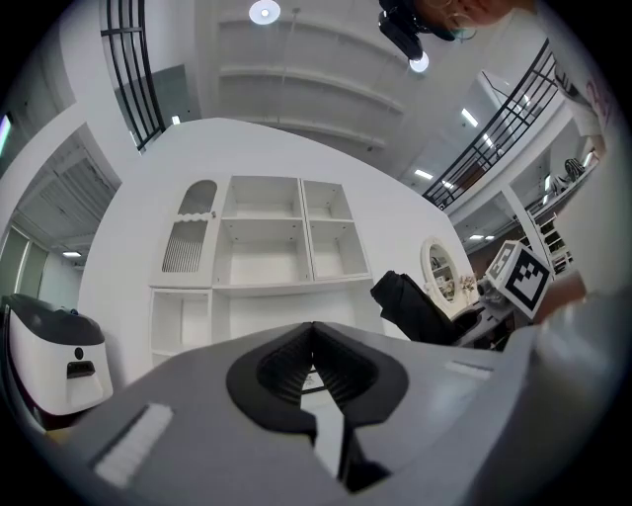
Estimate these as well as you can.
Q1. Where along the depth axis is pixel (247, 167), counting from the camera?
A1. 1.13 m

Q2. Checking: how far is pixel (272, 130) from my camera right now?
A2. 1.55 m

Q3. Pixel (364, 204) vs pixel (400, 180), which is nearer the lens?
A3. pixel (364, 204)

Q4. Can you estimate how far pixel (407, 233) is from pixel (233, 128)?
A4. 2.33 m

